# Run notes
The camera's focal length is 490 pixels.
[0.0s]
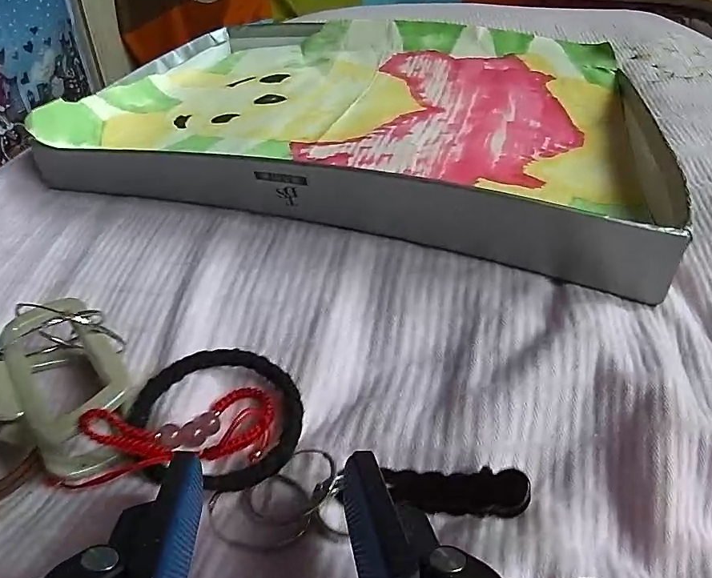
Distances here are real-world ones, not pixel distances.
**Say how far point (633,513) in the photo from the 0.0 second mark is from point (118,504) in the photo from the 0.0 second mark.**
Approximately 14.8 centimetres

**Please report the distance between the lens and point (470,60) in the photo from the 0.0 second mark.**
Approximately 34.3 centimetres

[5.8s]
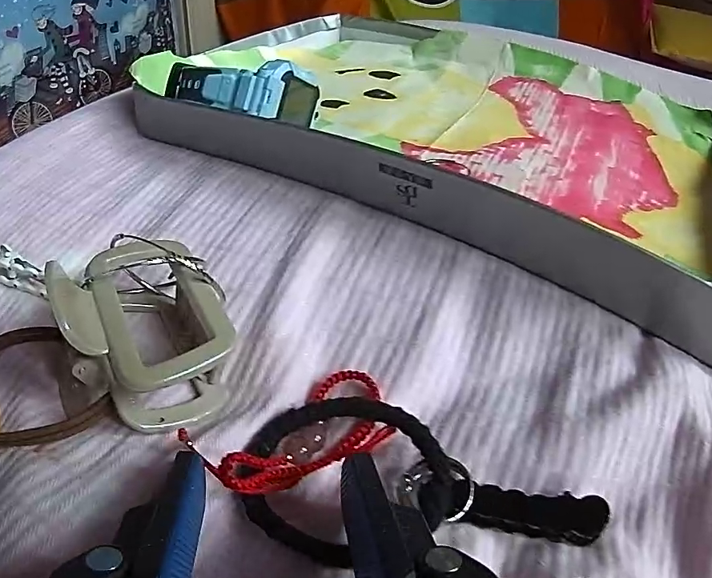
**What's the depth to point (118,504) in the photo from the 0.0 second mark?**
Approximately 11.9 centimetres

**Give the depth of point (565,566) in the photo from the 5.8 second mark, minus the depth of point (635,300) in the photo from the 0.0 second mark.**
-6.7 centimetres

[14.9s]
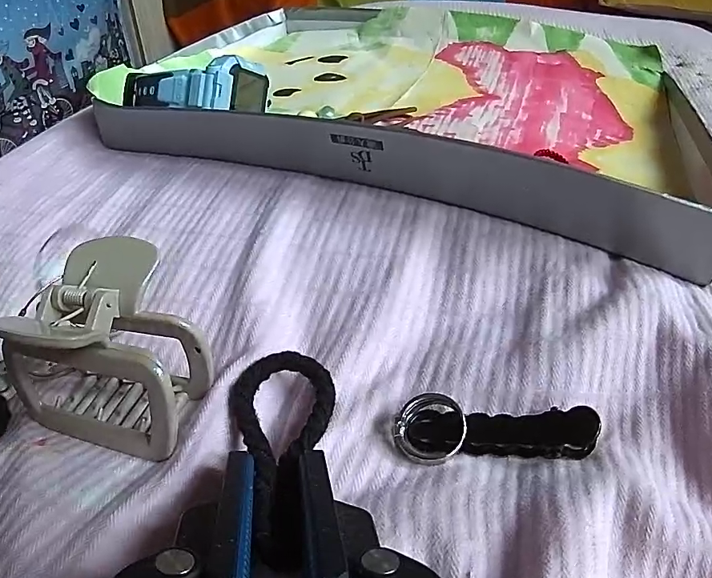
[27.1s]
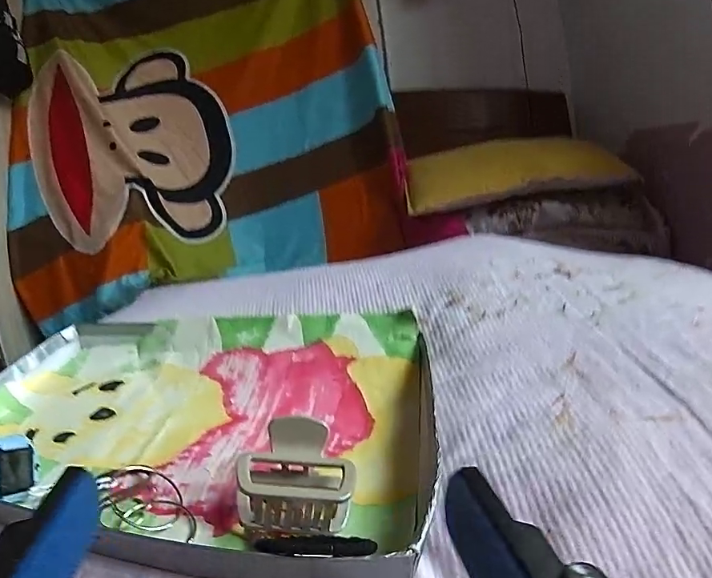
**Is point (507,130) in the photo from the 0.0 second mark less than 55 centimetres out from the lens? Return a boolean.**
True

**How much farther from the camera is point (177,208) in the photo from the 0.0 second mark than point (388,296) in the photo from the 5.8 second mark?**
5.0 centimetres

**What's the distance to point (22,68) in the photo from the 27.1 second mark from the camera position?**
Approximately 110.9 centimetres

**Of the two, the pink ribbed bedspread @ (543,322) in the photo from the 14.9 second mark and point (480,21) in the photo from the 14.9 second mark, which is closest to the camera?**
The pink ribbed bedspread @ (543,322) in the photo from the 14.9 second mark

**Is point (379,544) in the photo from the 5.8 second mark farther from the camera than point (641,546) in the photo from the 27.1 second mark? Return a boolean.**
False

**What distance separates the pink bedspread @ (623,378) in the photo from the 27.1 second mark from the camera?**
Approximately 30.3 centimetres

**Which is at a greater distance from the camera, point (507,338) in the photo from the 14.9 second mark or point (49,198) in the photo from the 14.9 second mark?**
Point (49,198) in the photo from the 14.9 second mark

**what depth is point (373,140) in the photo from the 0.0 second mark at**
Approximately 27.2 centimetres

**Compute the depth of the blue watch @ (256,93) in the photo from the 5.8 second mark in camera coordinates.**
Approximately 21.8 centimetres

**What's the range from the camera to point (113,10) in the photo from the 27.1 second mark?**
Approximately 140.1 centimetres

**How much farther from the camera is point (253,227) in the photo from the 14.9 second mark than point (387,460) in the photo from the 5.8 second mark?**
6.6 centimetres

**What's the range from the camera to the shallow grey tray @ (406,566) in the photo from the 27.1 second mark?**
Approximately 18.1 centimetres

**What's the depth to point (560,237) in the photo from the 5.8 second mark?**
Approximately 17.5 centimetres

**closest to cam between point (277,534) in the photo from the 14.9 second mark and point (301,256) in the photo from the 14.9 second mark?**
Point (277,534) in the photo from the 14.9 second mark

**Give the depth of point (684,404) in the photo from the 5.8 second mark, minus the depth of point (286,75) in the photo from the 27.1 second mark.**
-138.5 centimetres

